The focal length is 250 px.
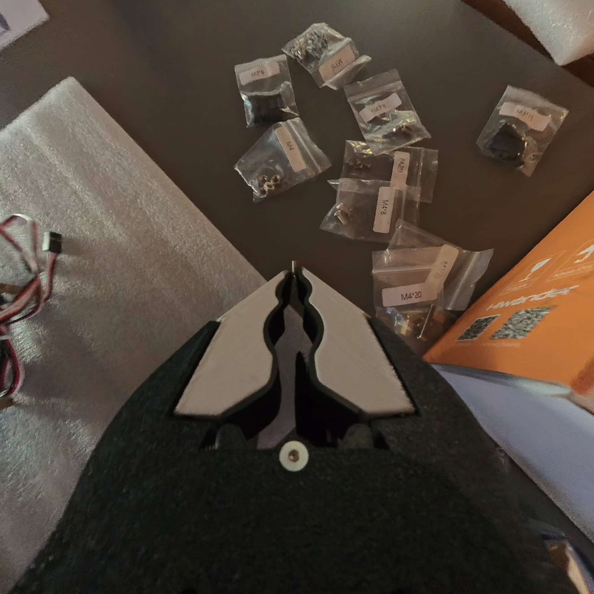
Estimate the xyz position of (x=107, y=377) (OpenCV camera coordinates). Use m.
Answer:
(-0.118, 0.050, 0.155)

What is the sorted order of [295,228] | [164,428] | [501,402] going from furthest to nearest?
1. [295,228]
2. [501,402]
3. [164,428]

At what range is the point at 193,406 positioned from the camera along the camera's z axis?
0.065 metres

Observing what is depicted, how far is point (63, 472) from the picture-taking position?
0.146m

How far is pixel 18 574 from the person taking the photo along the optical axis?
0.450ft

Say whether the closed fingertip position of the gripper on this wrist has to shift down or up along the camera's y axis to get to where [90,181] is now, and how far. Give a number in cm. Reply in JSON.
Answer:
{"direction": "up", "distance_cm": 7.0}

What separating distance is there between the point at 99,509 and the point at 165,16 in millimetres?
331

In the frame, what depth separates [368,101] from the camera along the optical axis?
18.0 cm

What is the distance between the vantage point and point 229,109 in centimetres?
18.8

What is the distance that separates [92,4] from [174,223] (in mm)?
234

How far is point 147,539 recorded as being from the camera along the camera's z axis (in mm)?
41

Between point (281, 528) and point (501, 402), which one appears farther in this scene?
point (501, 402)

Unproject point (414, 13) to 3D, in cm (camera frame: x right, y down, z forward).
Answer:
(9.0, -21.8, 19.2)

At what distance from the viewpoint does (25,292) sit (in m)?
0.127

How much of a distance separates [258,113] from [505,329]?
203 millimetres

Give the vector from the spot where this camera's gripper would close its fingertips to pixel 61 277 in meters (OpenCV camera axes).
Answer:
(-0.159, 0.002, 0.017)

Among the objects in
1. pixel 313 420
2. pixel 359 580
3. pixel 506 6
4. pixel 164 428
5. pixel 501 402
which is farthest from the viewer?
pixel 506 6

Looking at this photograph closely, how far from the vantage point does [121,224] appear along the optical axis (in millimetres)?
174

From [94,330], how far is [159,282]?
0.167 feet

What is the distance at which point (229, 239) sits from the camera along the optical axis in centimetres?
16.9

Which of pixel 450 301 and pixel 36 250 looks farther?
pixel 36 250

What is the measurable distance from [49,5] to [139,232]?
0.250 m

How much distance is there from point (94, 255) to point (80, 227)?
0.025m

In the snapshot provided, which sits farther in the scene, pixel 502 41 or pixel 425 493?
pixel 502 41

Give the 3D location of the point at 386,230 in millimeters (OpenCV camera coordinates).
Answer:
(58, -42, 160)

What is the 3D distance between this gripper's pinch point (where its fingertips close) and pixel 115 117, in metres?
0.193

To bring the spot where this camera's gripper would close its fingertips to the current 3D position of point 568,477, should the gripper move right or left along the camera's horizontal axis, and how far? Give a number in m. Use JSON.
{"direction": "right", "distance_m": 0.101}
